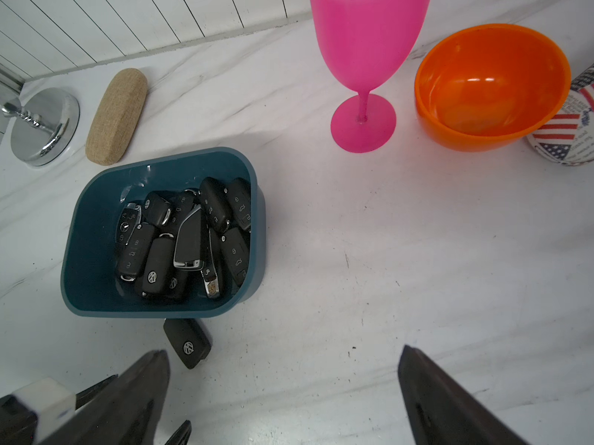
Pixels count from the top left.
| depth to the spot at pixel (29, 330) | 34 centimeters |
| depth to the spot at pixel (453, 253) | 25 centimeters |
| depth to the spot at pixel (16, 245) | 40 centimeters |
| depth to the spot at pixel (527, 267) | 24 centimeters |
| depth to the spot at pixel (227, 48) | 40 centimeters |
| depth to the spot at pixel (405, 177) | 28 centimeters |
